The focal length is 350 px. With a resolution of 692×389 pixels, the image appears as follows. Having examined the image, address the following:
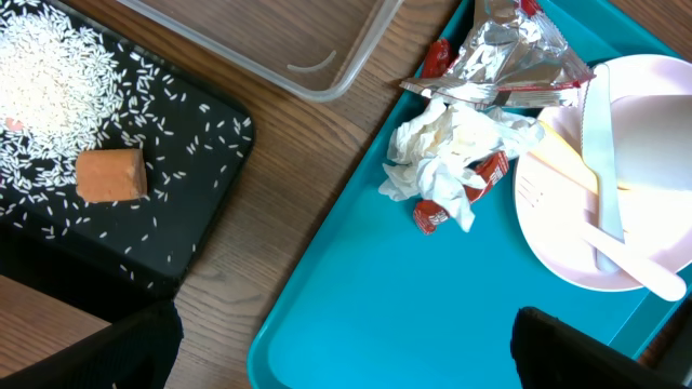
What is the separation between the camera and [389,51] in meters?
0.269

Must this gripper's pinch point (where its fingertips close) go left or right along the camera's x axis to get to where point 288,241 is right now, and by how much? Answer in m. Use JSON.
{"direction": "left", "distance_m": 0.048}

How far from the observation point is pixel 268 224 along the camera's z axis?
0.288 m

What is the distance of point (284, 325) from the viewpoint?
301mm

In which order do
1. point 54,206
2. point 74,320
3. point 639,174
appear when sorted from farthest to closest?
point 74,320 > point 54,206 > point 639,174

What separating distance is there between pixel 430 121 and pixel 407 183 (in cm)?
4.4

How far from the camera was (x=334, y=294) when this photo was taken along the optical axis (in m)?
0.298

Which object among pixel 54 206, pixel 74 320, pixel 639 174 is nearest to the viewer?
pixel 639 174

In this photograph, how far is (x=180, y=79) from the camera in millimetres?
262

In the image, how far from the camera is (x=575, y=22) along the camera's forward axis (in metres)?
0.268

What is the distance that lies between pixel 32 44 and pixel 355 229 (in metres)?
0.273

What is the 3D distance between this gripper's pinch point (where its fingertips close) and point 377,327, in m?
0.228

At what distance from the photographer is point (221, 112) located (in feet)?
0.879

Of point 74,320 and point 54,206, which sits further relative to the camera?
point 74,320

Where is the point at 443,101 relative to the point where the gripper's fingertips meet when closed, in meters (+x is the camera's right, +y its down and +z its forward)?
(0.064, -0.095, 0.132)

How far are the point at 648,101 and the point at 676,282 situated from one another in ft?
0.480

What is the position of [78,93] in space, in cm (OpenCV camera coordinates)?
(-20.0, -7.6, 25.9)

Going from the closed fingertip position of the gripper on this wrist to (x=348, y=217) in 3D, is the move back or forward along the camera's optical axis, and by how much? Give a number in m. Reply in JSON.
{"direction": "forward", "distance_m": 0.191}

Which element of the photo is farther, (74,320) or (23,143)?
(74,320)

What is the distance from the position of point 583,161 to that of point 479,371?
203 millimetres

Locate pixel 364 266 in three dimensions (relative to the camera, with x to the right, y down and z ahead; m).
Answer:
(0.015, 0.060, 0.295)

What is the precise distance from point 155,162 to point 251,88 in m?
0.095

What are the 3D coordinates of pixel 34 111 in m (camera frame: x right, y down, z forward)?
(-0.233, -0.062, 0.259)

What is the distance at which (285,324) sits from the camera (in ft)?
0.986

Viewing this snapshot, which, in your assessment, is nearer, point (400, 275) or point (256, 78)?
point (256, 78)

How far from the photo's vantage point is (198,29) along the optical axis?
0.848ft

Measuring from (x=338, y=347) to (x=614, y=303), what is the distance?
0.825 feet
